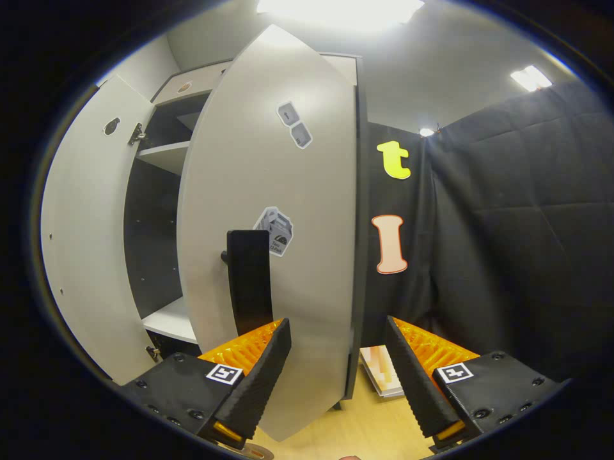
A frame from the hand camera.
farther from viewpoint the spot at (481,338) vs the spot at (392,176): The spot at (392,176).
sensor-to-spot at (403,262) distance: 34.6 inches.
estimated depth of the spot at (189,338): 12.3 inches.
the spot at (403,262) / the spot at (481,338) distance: 23.4 inches.
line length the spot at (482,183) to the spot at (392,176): 18.5 inches.
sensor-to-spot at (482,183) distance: 24.0 inches.
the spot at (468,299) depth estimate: 25.1 inches.
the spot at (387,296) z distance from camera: 33.2 inches.
